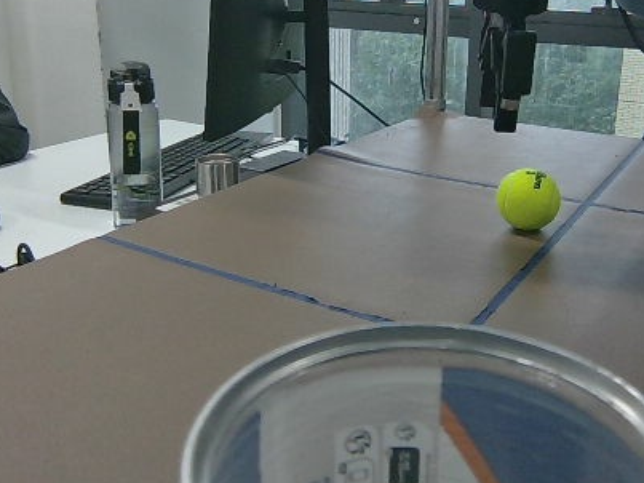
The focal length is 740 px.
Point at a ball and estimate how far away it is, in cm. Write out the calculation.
Pixel: (526, 194)
Opposite edges: (497, 199), (560, 199)
Size in pixels = 560 - 497 = 63 px
Physical size ≈ 6.5 cm
Depth = focal length · physical size / size in pixels = 740 · 6.5 / 63 = 76.3 cm
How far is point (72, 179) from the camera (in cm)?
128.4
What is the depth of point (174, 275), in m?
0.669
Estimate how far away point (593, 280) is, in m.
0.682
